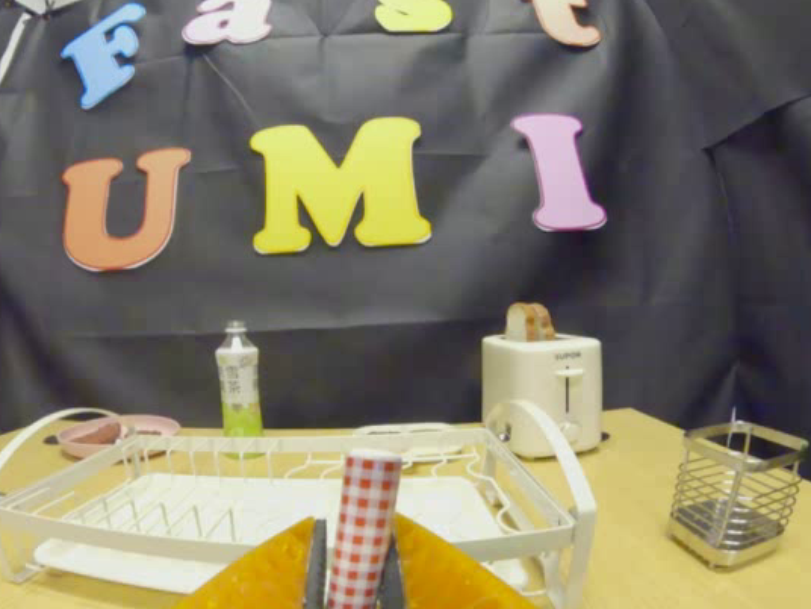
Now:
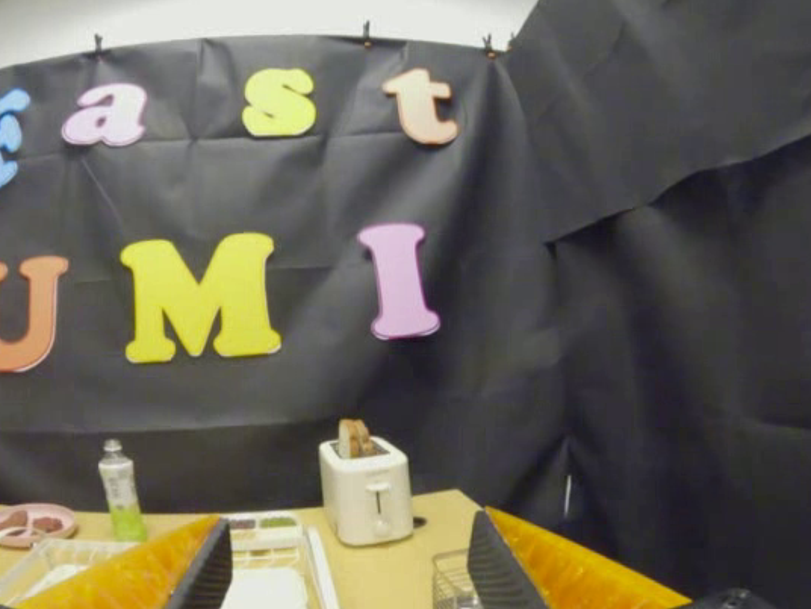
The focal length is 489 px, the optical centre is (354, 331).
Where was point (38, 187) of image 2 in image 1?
[157, 87]
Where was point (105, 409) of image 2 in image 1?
[226, 307]
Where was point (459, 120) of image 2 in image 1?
[599, 27]
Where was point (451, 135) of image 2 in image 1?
[594, 39]
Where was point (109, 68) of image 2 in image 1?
out of view
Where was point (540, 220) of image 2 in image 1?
[695, 124]
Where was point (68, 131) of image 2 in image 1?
[189, 33]
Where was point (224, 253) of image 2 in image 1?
[366, 136]
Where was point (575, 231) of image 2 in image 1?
[737, 130]
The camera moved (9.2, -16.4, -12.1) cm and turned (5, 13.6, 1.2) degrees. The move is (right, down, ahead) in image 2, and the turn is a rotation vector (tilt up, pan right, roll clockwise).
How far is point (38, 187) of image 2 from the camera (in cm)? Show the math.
Match in image 1: (157, 87)
Lens distortion: too large to triangulate
Depth ≈ 96.8 cm
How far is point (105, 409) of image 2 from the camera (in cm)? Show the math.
Match in image 1: (226, 307)
Lens distortion: too large to triangulate
Depth ≈ 96.0 cm
